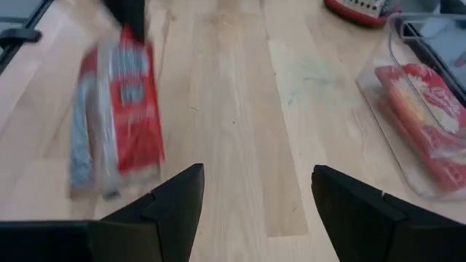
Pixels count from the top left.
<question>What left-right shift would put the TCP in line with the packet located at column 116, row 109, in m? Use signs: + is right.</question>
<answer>-0.106</answer>
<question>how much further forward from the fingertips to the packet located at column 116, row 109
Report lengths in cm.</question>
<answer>8.9</answer>
